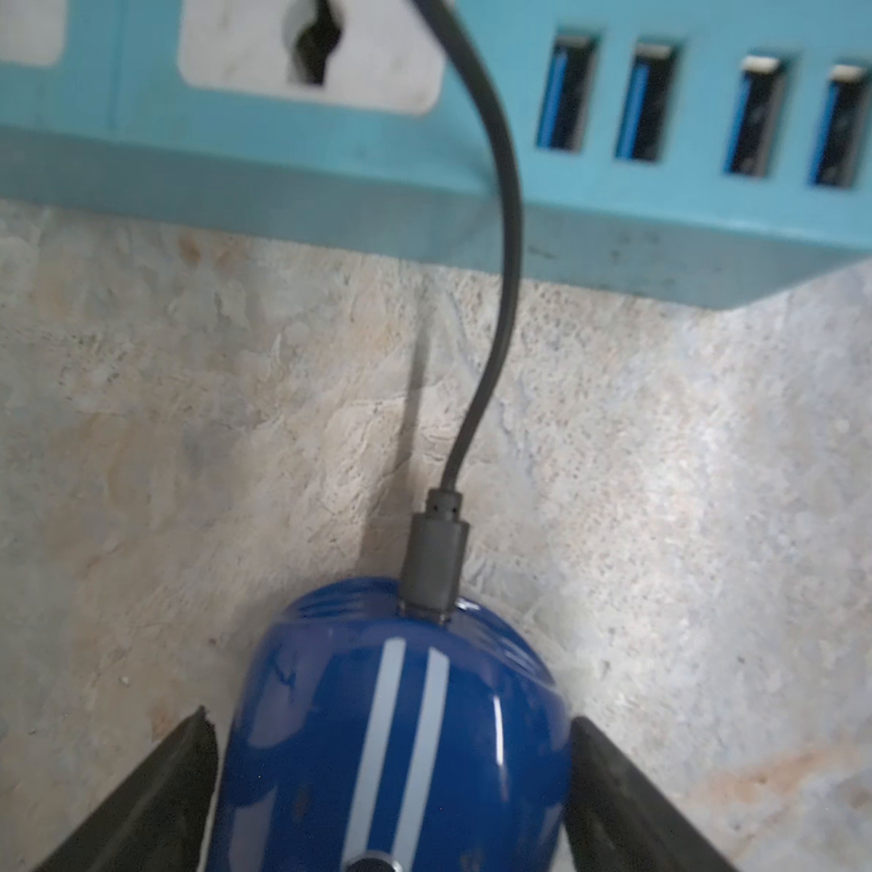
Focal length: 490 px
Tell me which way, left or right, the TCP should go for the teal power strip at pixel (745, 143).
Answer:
Right, as far as I can tell.
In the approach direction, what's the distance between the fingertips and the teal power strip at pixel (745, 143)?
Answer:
Roughly 0.3 inches ahead of the tips.
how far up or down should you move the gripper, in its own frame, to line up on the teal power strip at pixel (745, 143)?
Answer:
Go 3.7 inches up.
